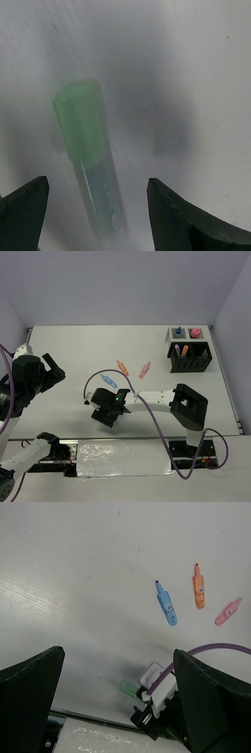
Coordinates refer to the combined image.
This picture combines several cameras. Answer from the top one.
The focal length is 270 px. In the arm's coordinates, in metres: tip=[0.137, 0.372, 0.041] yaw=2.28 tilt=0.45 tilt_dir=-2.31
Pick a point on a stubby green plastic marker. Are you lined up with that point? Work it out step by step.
Stubby green plastic marker: at (86, 152)
Where the gripper would land: (99, 165)
Gap right in the image ~ -0.008 m
Gap up in the image ~ 0.009 m
Image right, in the arm's axes = (cos(yaw), sin(yaw)) = (cos(2.28), sin(2.28)) = (-0.651, 0.759)
Image up, in the arm's axes = (-sin(yaw), cos(yaw)) = (-0.759, -0.651)
Move = gap right * image right + gap up * image up = -0.008 * (-0.651, 0.759) + 0.009 * (-0.759, -0.651) = (-0.002, -0.012) m
New position = tip + move = (0.137, 0.372) + (-0.002, -0.012) = (0.135, 0.360) m
Length of the move = sqrt((-0.002)**2 + (-0.012)**2) = 0.012 m
Lined up (within 0.02 m)? 0.012 < 0.02, so yes
